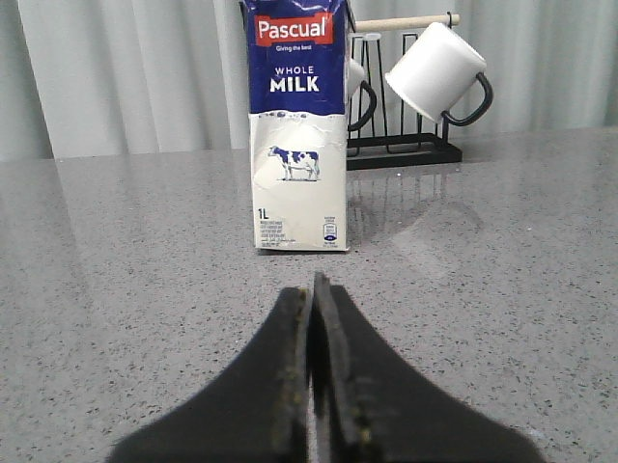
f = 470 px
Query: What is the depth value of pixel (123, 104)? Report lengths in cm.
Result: about 77.5 centimetres
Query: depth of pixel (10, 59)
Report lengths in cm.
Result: about 74.0 centimetres
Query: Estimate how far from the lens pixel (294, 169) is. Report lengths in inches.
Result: about 14.0 inches
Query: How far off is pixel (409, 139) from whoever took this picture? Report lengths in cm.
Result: about 71.7 centimetres
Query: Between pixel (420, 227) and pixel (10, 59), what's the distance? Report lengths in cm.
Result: about 69.3 centimetres
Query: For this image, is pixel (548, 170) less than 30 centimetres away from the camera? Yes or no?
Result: no
